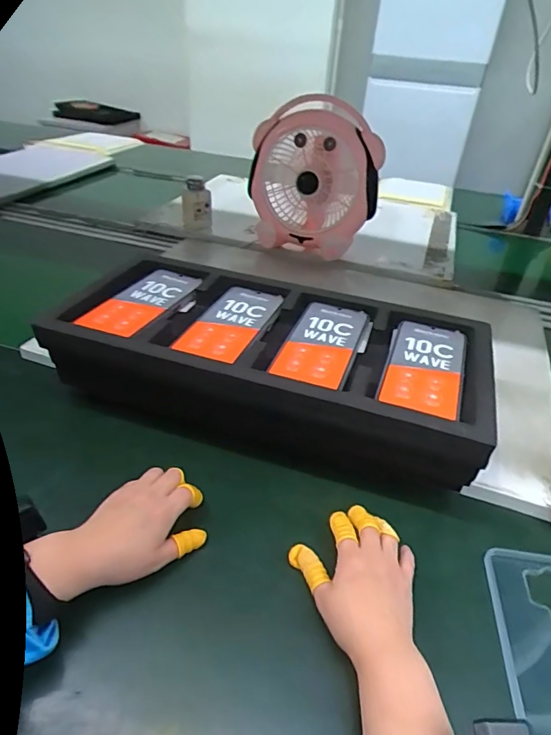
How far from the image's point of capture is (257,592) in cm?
40.9

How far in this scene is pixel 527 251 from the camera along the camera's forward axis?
123.5 cm

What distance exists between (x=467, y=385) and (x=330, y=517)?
195mm

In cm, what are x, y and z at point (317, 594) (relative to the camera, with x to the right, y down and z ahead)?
(3.5, 18.8, 38.6)

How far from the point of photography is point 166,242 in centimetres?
100.5

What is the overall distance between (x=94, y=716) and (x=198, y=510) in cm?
17.8

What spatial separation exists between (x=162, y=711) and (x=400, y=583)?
208 millimetres

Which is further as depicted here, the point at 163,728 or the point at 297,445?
the point at 297,445

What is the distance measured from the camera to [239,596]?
1.333ft

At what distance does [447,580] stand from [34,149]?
159.2 centimetres

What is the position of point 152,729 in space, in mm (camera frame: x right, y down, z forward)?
(-90, 266, 341)

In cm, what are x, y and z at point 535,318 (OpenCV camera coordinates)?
(45.8, -8.6, 82.0)

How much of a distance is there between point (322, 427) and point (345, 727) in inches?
9.26

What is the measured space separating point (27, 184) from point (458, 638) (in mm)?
1359

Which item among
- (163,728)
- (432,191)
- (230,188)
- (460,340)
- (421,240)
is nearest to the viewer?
(163,728)

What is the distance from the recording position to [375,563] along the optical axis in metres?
0.388

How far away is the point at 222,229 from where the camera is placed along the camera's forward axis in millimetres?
1024

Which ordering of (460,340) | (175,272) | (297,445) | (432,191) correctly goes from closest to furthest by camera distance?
(297,445)
(460,340)
(175,272)
(432,191)

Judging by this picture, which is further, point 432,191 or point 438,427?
point 432,191

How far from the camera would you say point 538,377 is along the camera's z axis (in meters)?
0.640

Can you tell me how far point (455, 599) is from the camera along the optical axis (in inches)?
16.06

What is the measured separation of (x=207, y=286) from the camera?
60.6 cm
